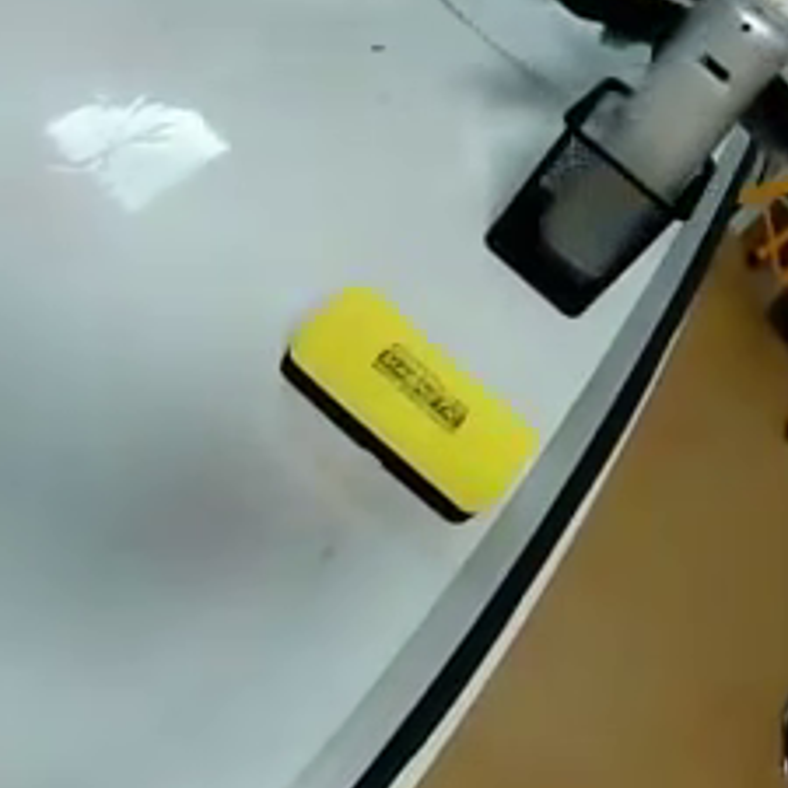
Operator: how long the yellow eraser at (390, 390) is?
[a] 108 millimetres [b] 173 millimetres [c] 67 millimetres
Robot: a
Operator: How far away from the viewer does the yellow eraser at (390, 390) sit?
[a] 148 millimetres [b] 72 millimetres [c] 307 millimetres
Robot: c
